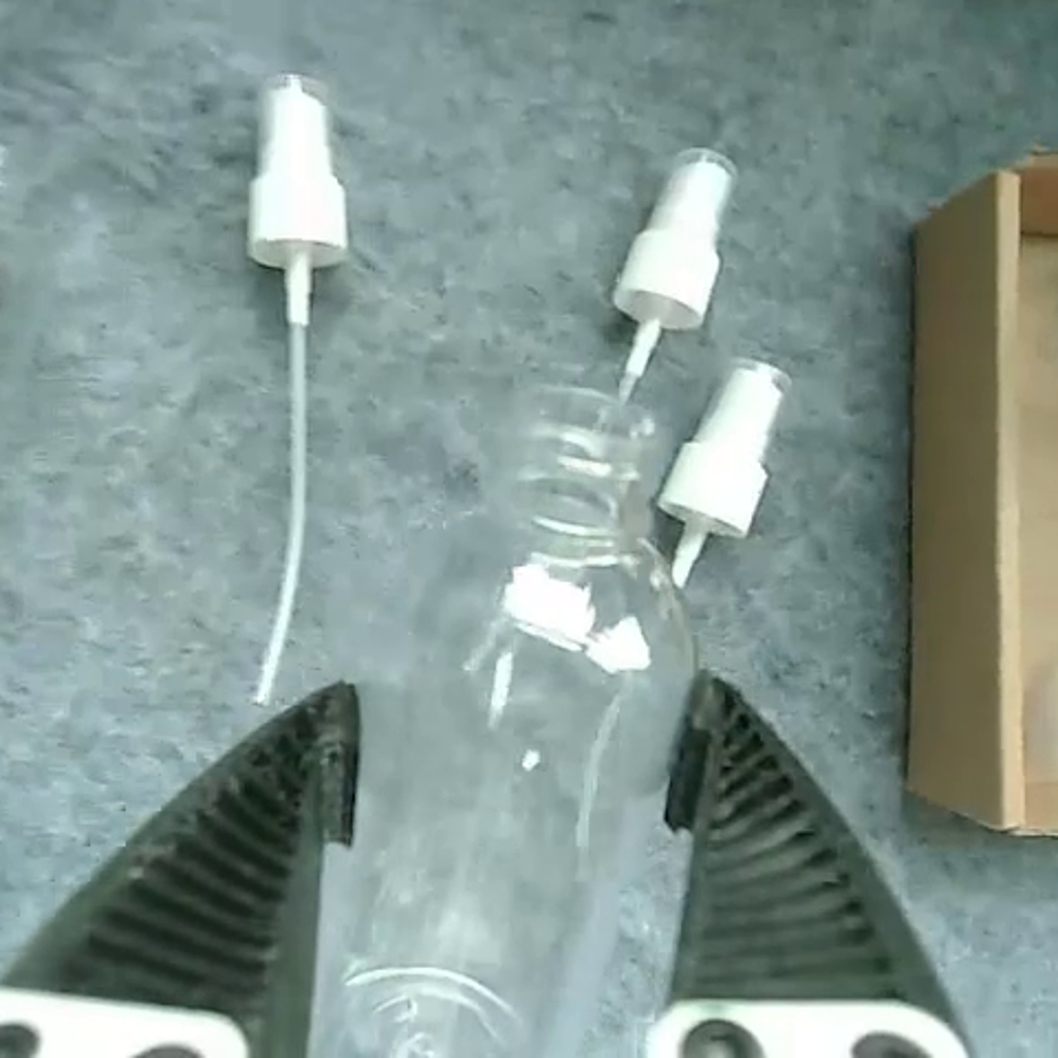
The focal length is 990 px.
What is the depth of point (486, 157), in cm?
25.4
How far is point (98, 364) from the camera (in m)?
0.241
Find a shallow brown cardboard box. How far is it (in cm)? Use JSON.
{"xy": [1048, 483], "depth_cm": 26.4}
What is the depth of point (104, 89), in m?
0.244
